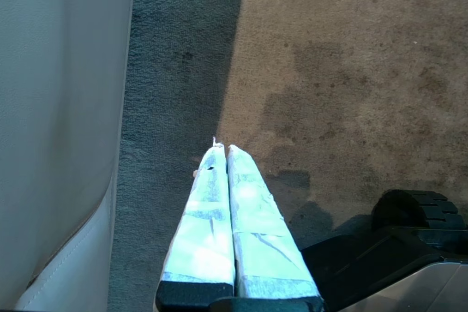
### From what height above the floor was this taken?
0.514 metres

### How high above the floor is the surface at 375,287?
0.224 metres

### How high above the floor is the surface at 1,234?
0.394 metres

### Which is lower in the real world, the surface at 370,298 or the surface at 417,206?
the surface at 417,206

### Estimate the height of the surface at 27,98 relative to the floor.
0.383 metres

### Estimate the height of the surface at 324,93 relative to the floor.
0.000 metres

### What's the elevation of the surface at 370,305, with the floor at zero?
0.231 metres

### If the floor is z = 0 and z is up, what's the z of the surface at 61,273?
0.304 metres

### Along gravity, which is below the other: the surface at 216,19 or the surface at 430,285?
the surface at 216,19

